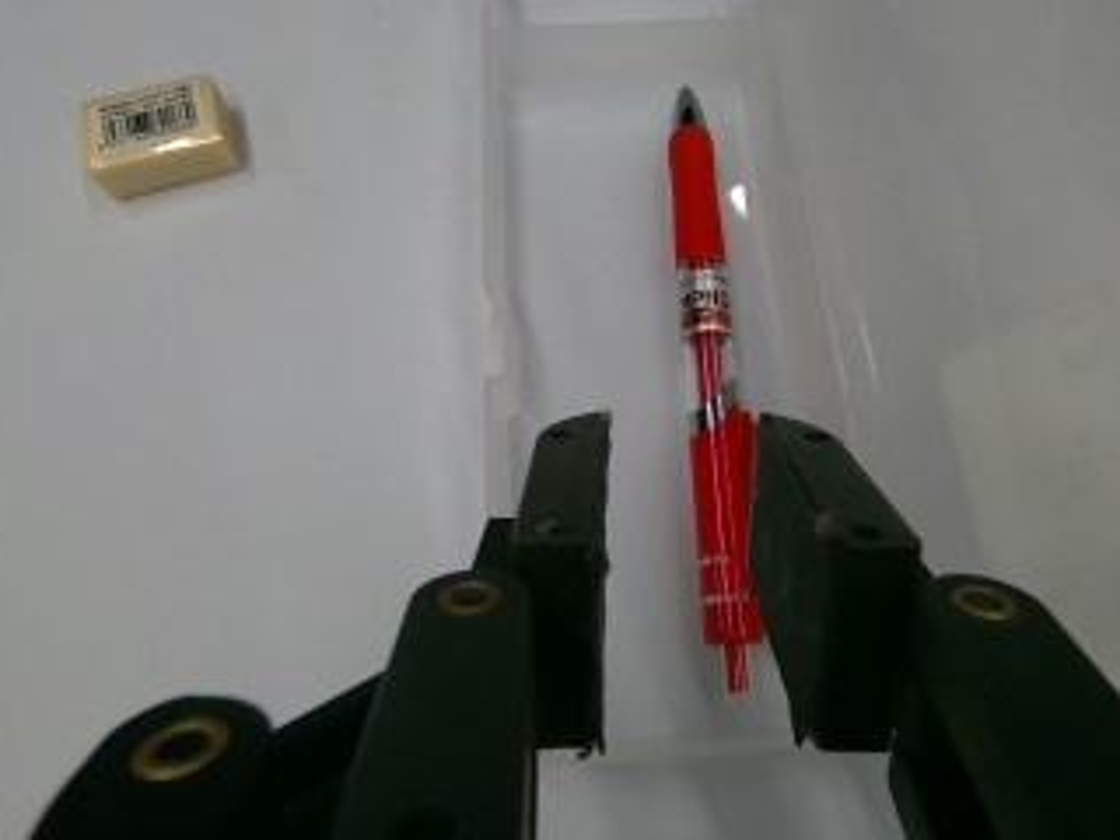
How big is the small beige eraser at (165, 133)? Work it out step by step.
Physical size ~ 3.4 cm
Opposite edges: (87, 154), (229, 118)
Apparent size = sqrt((229 - 87)**2 + (154 - 118)**2) = 146 px
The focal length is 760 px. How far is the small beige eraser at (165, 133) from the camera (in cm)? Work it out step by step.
Depth = focal length * physical size / apparent size = 760 * 3.4 / 146 = 17.7 cm
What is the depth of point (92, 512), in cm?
16.6
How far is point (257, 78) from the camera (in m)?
0.209
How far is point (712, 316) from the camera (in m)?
0.171
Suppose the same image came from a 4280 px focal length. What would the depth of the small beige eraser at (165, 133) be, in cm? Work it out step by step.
Depth = focal length * physical size / apparent size = 4280 * 3.4 / 146 = 99.7 cm
